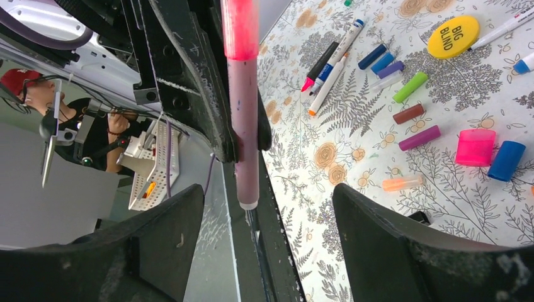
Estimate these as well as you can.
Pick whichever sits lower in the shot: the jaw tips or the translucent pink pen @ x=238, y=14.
the jaw tips
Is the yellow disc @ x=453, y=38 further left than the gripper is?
no
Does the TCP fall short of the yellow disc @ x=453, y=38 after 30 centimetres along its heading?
no
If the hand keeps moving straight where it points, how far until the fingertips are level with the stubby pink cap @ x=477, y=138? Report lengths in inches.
about 3.1 inches
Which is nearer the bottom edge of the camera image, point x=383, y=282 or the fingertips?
point x=383, y=282
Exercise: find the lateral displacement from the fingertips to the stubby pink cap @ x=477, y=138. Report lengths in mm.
right: 182 millimetres
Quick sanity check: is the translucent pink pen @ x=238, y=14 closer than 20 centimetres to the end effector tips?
yes
